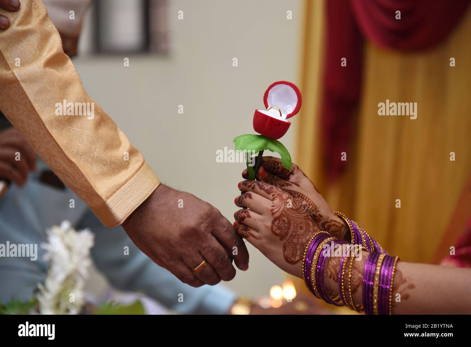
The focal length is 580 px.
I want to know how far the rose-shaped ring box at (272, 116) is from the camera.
636 mm
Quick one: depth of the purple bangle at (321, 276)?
646 mm
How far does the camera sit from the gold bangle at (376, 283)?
630 mm
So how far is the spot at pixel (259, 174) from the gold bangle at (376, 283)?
184 mm
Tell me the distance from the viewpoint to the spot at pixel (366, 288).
634 mm
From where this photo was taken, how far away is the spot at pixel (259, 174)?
693 mm
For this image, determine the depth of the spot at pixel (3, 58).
666 mm
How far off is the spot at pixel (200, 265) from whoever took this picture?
703 mm
